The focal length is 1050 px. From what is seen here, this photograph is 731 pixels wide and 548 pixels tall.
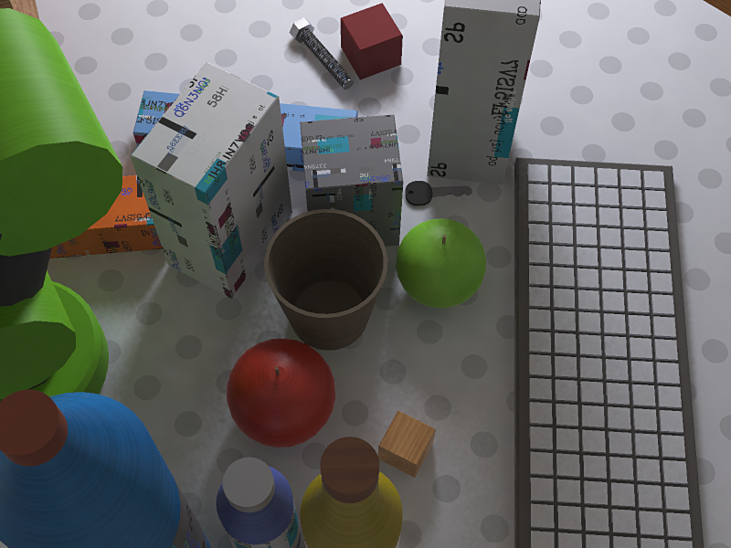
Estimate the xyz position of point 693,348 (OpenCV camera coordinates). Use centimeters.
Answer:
(25.4, 5.8, 81.2)

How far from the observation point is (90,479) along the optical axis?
1.602 feet

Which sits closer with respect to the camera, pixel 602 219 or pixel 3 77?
pixel 3 77

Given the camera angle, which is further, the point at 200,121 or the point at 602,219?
the point at 602,219

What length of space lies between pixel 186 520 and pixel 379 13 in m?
0.488

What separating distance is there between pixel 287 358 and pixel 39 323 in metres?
0.168

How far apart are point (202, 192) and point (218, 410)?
0.602ft

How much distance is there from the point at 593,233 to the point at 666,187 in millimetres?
79

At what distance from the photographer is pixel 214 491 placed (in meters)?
0.759

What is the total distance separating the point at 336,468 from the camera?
53.0cm

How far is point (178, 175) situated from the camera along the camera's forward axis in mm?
696

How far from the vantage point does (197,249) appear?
2.562 feet

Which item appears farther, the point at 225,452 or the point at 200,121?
the point at 225,452

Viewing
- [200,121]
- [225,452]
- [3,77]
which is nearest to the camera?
[3,77]

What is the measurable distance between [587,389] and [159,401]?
320 mm

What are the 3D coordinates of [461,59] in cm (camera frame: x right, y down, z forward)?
(6.8, -15.2, 74.4)

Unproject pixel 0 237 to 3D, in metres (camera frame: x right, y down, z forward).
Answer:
(-0.198, -0.020, 0.571)

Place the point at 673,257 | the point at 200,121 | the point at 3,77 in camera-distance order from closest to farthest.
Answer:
1. the point at 3,77
2. the point at 200,121
3. the point at 673,257

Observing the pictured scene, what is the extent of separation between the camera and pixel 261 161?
0.754 metres

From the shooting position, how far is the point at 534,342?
0.796 meters

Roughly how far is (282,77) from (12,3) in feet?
0.781

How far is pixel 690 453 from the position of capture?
0.759 metres

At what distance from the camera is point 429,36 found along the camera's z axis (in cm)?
95.3
